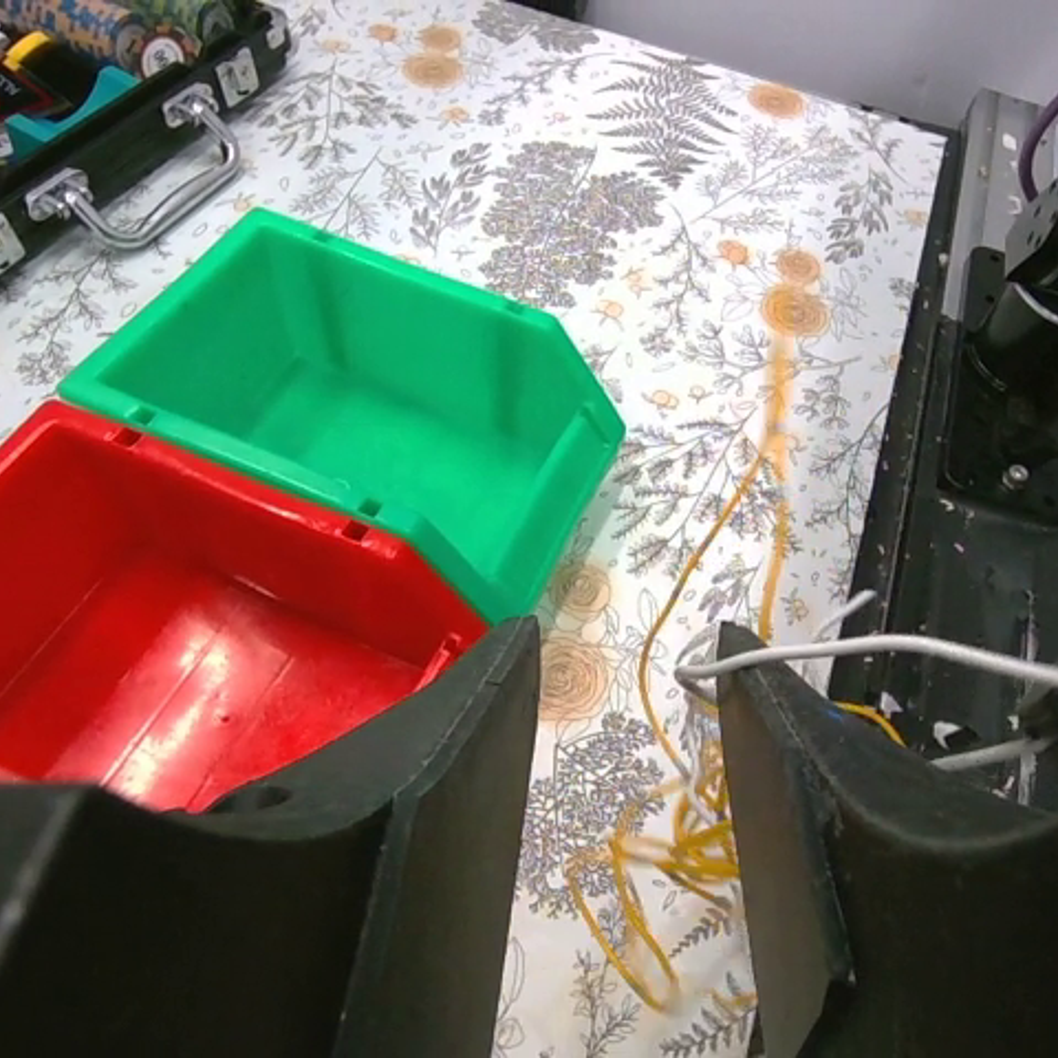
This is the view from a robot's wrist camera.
Which has the larger depth value, the green bin located at (400, 395) or the red plastic bin located at (170, 627)? Use a full sentence.
Answer: Of the green bin located at (400, 395) and the red plastic bin located at (170, 627), the more distant from the viewpoint is the green bin.
Length of the straight line joining the green bin located at (400, 395) and the red plastic bin located at (170, 627)? Use a full sentence.
Answer: The distance separating the green bin located at (400, 395) and the red plastic bin located at (170, 627) is roughly 5.7 inches.
What would the green bin located at (400, 395) measure tip to tip? Use a full sentence.
Answer: The longest visible dimension of the green bin located at (400, 395) is 7.2 inches.
